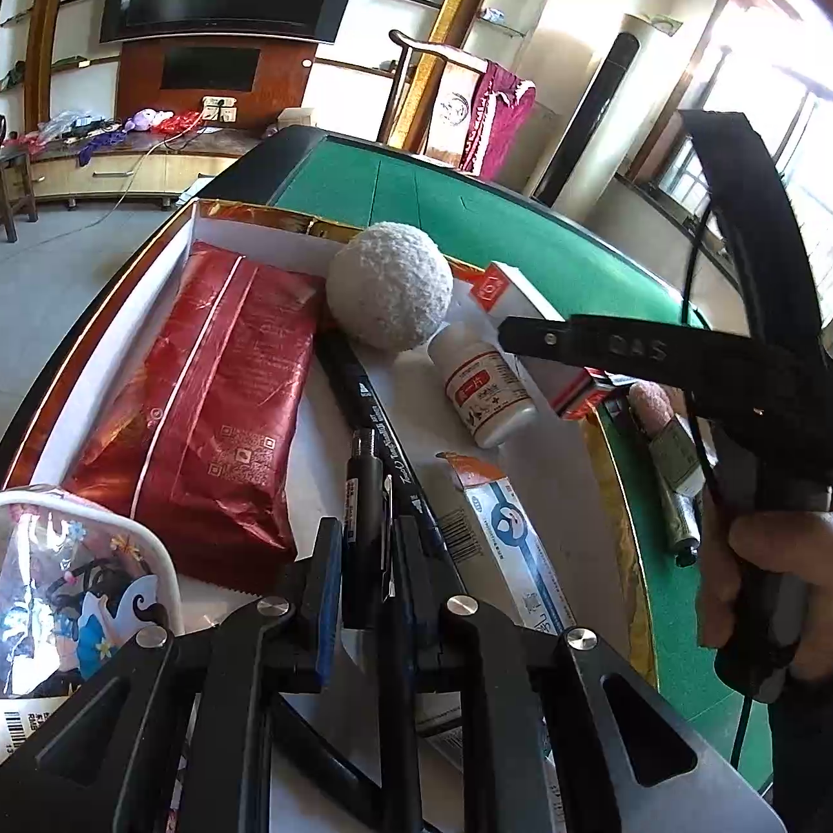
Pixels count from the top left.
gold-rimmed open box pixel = [181, 219]
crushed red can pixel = No crushed red can in view.
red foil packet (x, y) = [213, 406]
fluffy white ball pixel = [390, 293]
